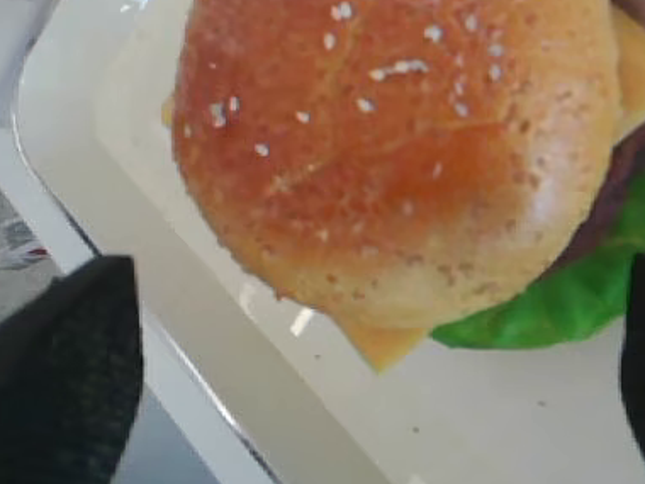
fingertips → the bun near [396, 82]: 34 millimeters
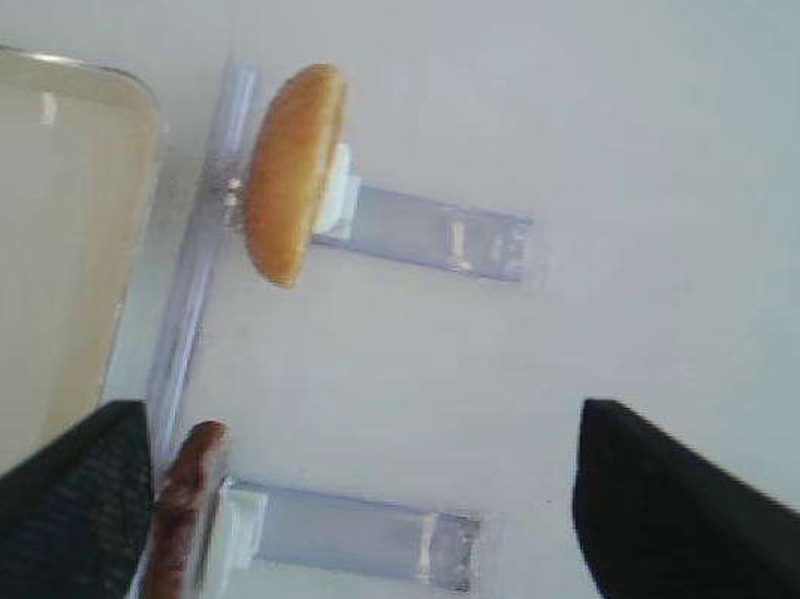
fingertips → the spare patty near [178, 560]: 156 millimeters
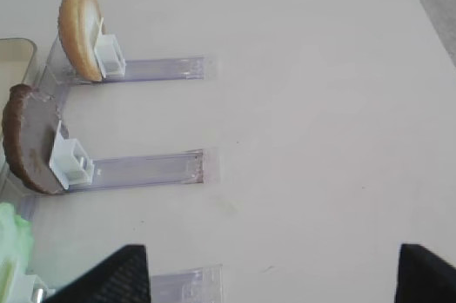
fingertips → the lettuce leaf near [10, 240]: 250 millimeters
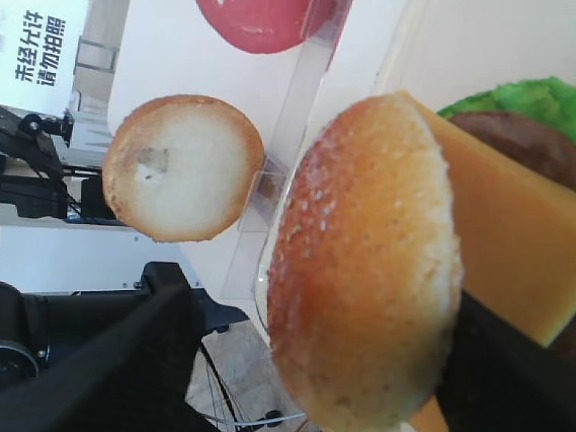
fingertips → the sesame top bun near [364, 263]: 32 millimeters
